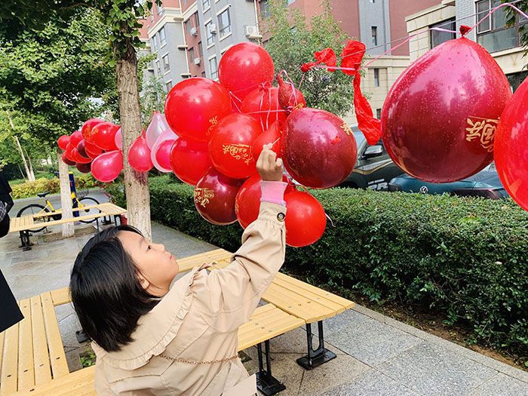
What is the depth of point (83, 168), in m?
6.164
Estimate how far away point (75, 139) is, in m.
5.934
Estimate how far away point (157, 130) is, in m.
3.441
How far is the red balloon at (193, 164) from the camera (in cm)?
243.2
